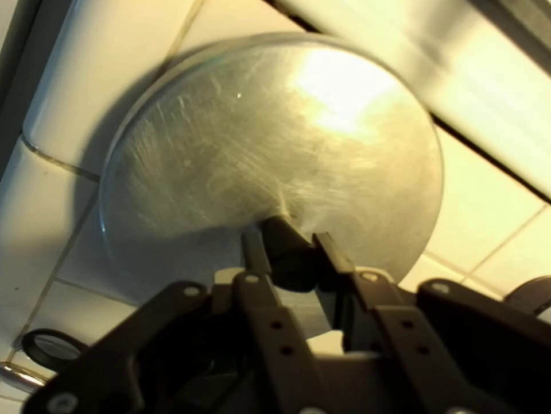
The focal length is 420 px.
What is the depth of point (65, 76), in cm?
17.3
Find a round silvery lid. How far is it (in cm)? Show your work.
Location: (278, 128)
Edges: (102, 176), (439, 148)
Span in the image = √((439 − 102)² + (176 − 148)²) = 338 px
Physical span ≈ 14.0 cm
Distance from the camera = focal length × physical span / span in the image = 420 × 14.0 / 338 = 17.4 cm
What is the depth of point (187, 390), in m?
0.12
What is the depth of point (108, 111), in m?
0.18
